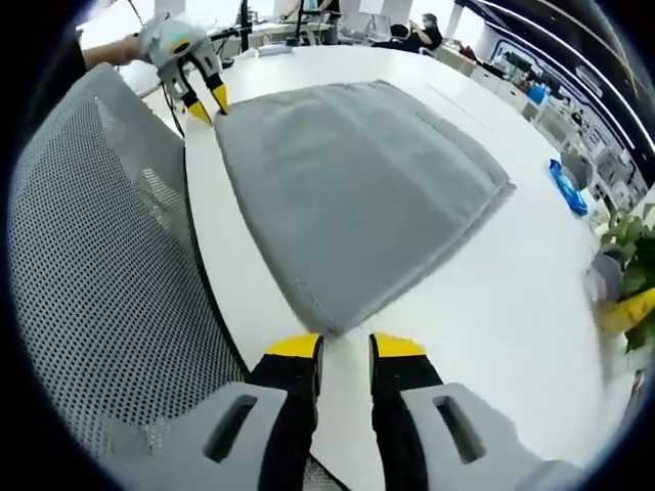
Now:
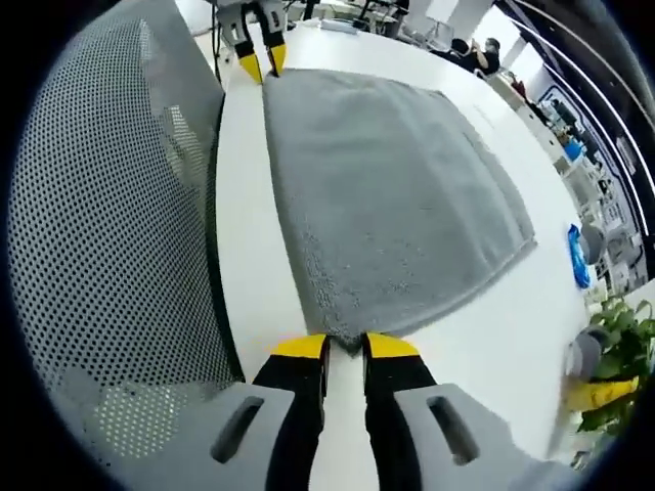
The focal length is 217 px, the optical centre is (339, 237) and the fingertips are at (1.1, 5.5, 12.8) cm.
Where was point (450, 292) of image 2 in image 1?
[427, 253]
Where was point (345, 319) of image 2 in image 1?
[331, 306]
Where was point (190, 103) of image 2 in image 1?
[159, 161]
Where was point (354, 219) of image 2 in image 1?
[316, 219]
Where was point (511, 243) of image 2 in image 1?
[484, 193]
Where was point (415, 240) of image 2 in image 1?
[379, 219]
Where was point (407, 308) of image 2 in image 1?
[387, 280]
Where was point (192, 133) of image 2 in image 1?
[170, 189]
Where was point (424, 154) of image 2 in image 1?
[373, 142]
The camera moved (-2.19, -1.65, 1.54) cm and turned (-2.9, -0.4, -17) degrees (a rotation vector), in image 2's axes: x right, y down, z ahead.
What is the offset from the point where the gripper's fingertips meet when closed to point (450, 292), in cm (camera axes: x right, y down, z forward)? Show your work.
In image 1: (427, 253)
Lens distortion: too large to triangulate
Depth ~ 16.5 cm
Right of the camera ~ 9.5 cm
Down from the camera ~ 4.7 cm
From the fingertips = (right, down, depth) - fingertips = (9.5, 4.7, 16.5) - (1.1, 5.5, 12.8) = (8.4, -0.8, 3.7) cm
If I closed now, would that point be between the fingertips? no
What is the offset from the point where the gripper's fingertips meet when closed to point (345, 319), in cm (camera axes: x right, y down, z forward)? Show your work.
In image 1: (331, 306)
Lens distortion: small
Without the rotation = (331, 306) rotated by (2.9, 0.4, 17) degrees = (315, 289)
Shift in x = 315 - 345 = -30 px
Pixels from centre = 315 - 339 = -24 px
Depth = (focal length * move right - pixels from centre * move ahead) / shift = (217 * (-2.19) - (-24) * 1.54) / (-30) = (-475.23 - (-36.96)) / (-30) = -438.27 / (-30) = 14.6 cm
Right of the camera ~ 0.4 cm
Down from the camera ~ 5.8 cm
From the fingertips = (right, down, depth) - fingertips = (0.4, 5.8, 14.6) - (1.1, 5.5, 12.8) = (-0.7, 0.3, 1.8) cm
If I closed now, would that point be between the fingertips? no
